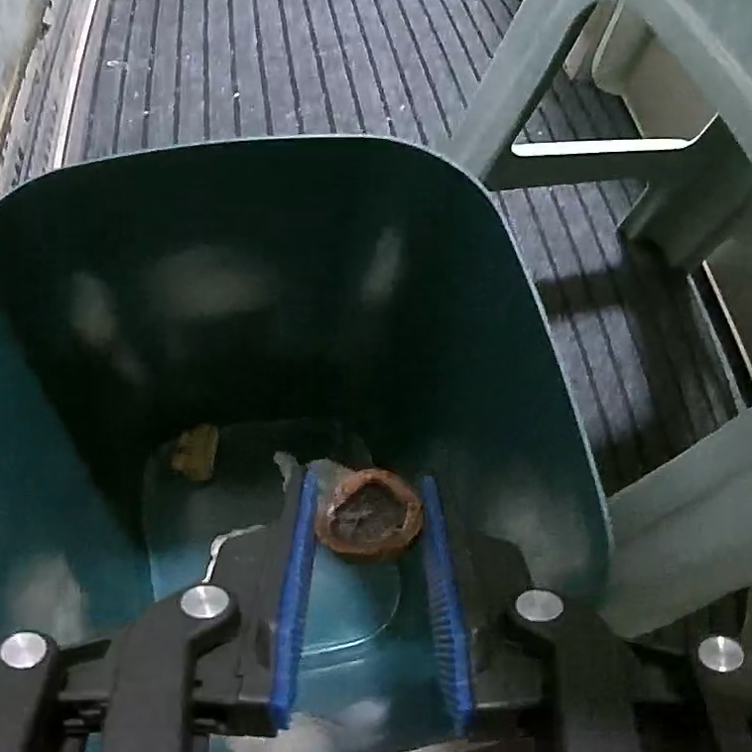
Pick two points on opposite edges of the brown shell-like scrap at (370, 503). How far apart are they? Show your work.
Physical span ≈ 1.9 cm
Edges: (365, 560), (374, 468)
Apparent span = √((374 - 365)² + (560 - 468)²) = 92 px
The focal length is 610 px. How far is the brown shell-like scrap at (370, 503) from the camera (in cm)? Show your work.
Depth = focal length · physical span / apparent span = 610 · 1.9 / 92 = 12.6 cm
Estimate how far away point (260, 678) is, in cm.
6.9
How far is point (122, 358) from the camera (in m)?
0.325
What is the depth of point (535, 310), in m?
0.215
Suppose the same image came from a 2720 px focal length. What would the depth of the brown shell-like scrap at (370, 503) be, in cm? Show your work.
Depth = focal length · physical span / apparent span = 2720 · 1.9 / 92 = 56.2 cm
